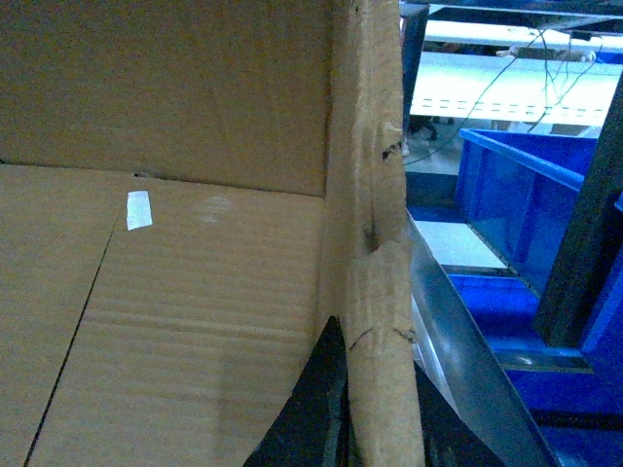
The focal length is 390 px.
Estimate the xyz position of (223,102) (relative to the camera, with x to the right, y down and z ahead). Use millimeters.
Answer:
(-51, -75, 213)

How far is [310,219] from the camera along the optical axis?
0.919ft

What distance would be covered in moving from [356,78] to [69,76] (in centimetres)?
19.2

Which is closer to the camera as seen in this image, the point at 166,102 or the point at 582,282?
the point at 166,102

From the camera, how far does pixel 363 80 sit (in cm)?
8.9

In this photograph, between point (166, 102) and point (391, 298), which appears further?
point (166, 102)

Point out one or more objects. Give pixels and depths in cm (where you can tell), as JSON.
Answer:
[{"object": "steel rail", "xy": [467, 351]}, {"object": "small white sticker", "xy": [139, 208], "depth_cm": 27.9}]

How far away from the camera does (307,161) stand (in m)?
0.26

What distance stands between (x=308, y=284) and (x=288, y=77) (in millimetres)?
128

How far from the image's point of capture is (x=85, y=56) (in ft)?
0.64

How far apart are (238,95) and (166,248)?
118 mm

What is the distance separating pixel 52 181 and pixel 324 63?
0.23m

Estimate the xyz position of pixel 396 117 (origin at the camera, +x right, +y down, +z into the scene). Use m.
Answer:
(0.017, -0.027, 0.085)

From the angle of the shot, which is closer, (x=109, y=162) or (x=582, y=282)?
(x=109, y=162)

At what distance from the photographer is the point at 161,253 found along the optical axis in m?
0.26

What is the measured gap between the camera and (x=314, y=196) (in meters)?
0.29

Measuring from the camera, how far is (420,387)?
7.2 cm

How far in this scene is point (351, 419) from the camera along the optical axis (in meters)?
0.07
